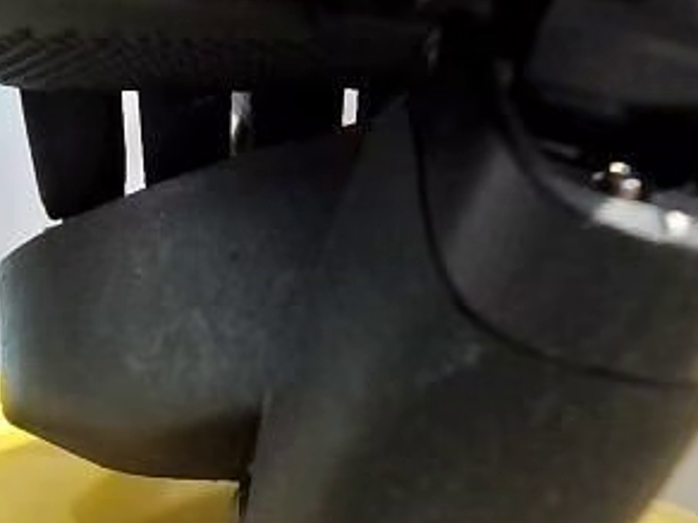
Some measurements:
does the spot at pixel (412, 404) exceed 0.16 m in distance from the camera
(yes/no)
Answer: no
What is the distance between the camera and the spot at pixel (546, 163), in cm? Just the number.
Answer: 6.5
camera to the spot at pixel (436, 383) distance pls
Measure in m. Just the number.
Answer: 0.071
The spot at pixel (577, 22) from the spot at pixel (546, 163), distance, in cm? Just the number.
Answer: 1.2
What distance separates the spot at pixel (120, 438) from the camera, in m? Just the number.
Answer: 0.097
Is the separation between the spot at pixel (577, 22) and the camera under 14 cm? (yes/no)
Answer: yes
